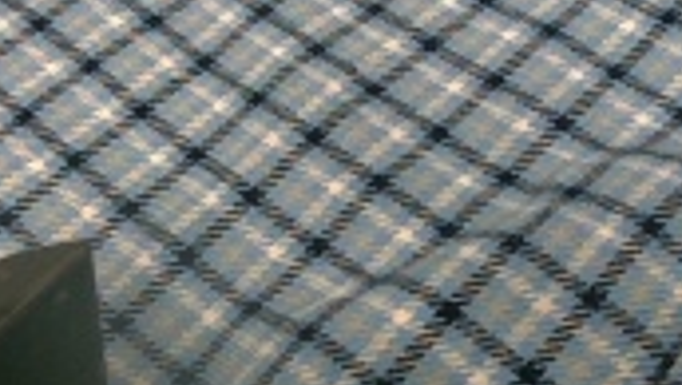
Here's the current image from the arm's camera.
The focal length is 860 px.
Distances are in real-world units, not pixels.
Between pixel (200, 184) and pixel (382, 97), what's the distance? They're about 2.6 centimeters apart.
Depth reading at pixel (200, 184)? About 11.2 centimeters.
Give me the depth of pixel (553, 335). I'd estimate 9.0 centimeters.
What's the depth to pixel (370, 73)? 11.7 centimeters or so.
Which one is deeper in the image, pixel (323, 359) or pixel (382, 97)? Pixel (382, 97) is the more distant one.
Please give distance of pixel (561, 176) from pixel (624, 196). Best guess: 1.0 centimeters.
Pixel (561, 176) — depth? Looks like 10.3 centimeters.
